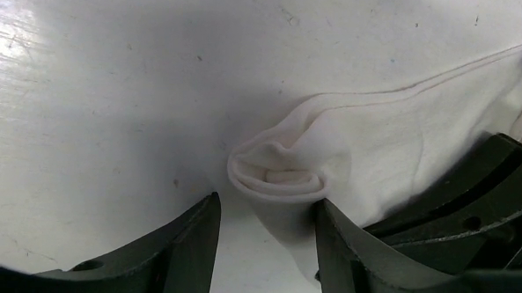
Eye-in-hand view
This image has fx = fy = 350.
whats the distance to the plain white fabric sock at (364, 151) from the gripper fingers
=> Around 5.7cm, I'd say.
